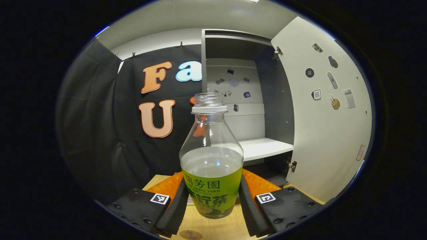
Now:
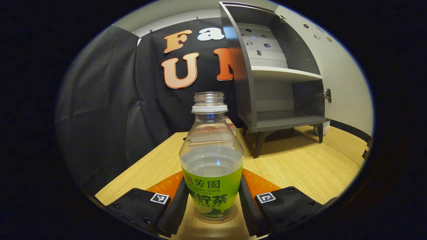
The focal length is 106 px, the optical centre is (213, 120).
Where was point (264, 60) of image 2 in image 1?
[239, 118]
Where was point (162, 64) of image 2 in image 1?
[140, 107]
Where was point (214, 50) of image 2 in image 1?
[190, 99]
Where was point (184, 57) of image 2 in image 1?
[160, 104]
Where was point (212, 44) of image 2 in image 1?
[190, 88]
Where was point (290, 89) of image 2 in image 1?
hidden
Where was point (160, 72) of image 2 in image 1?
[138, 116]
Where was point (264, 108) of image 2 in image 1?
hidden
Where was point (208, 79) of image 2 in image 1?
[183, 132]
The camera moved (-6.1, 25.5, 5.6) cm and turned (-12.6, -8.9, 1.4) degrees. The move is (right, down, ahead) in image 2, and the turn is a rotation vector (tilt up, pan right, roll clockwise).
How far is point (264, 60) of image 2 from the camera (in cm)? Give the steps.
Same point in image 1: (239, 118)
Lens distortion: too large to triangulate
Estimated depth ~ 49.1 cm
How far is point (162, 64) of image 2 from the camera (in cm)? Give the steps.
Same point in image 1: (140, 107)
Lens distortion: too large to triangulate
Estimated depth ~ 67.5 cm
